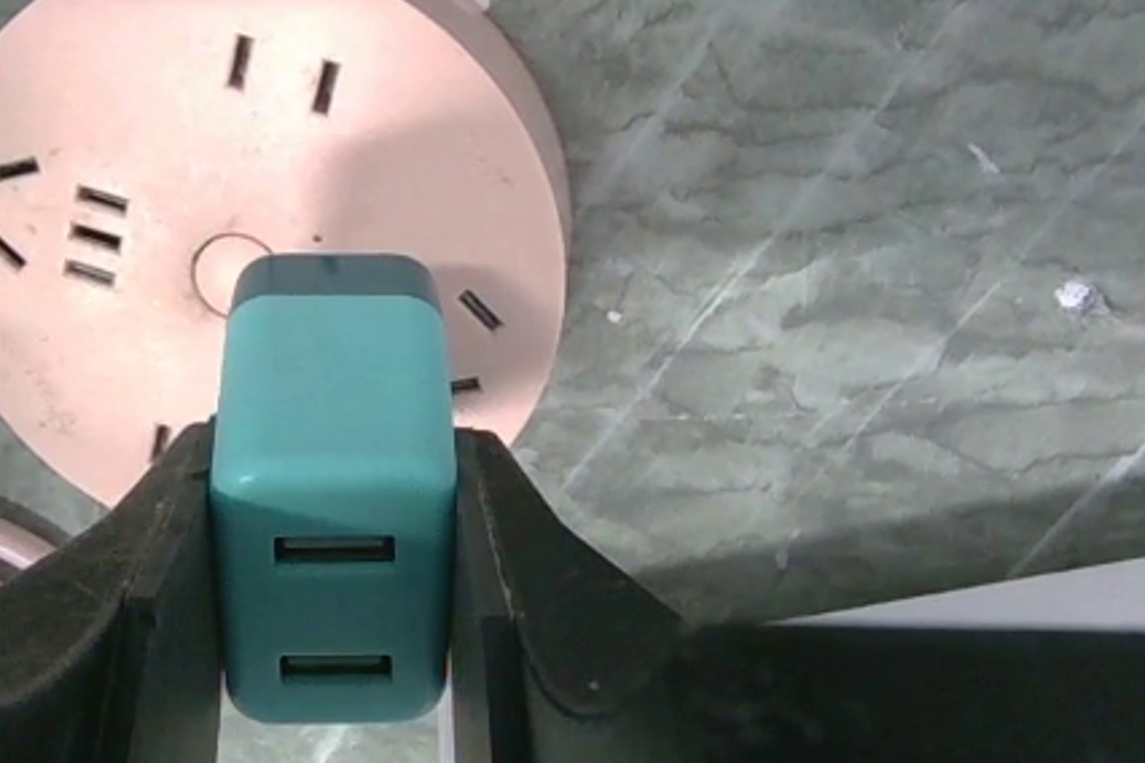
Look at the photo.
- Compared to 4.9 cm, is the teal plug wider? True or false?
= False.
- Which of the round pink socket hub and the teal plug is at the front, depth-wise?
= teal plug
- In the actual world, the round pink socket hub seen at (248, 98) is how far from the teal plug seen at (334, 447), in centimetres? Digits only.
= 6.7
